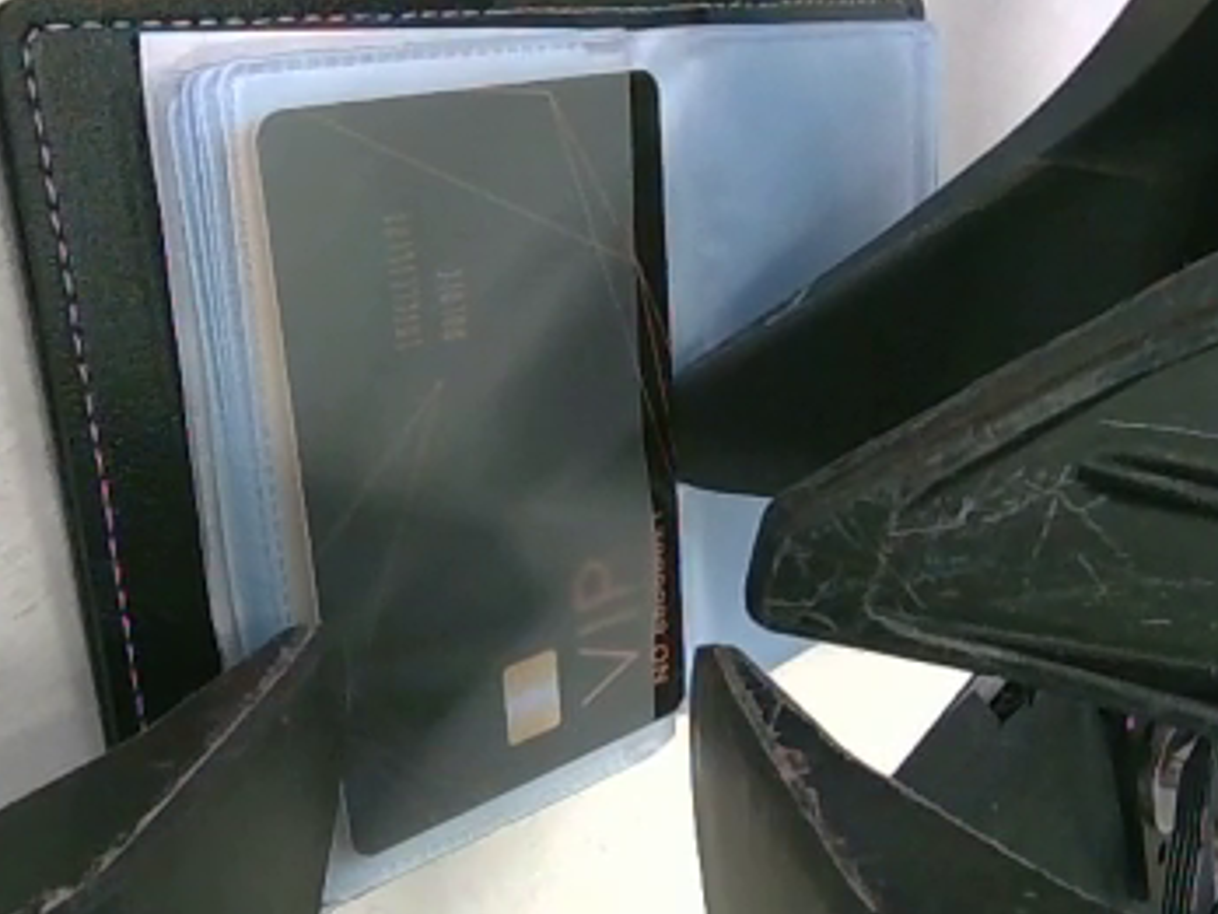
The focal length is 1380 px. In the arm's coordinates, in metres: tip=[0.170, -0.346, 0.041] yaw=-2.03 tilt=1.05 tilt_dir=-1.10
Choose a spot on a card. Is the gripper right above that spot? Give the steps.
Card: pixel (467, 239)
Where the gripper would land: (403, 641)
Gap right in the image ≈ 0.007 m
Gap up in the image ≈ 0.046 m
Image right, in the arm's axes = (cos(yaw), sin(yaw)) = (cos(-2.03), sin(-2.03)) = (-0.443, -0.896)
Image up, in the arm's axes = (-sin(yaw), cos(yaw)) = (0.896, -0.443)
Move = gap right × image right + gap up × image up = 0.007 × (-0.443, -0.896) + 0.046 × (0.896, -0.443) = (0.038, -0.027) m
Target = tip + move = (0.170, -0.346) + (0.038, -0.027) = (0.208, -0.373) m
Distance to move = √(0.038² + (-0.027)²) = 0.047 m
Lined up (within 0.02 m)? 0.047 ≥ 0.02, so no
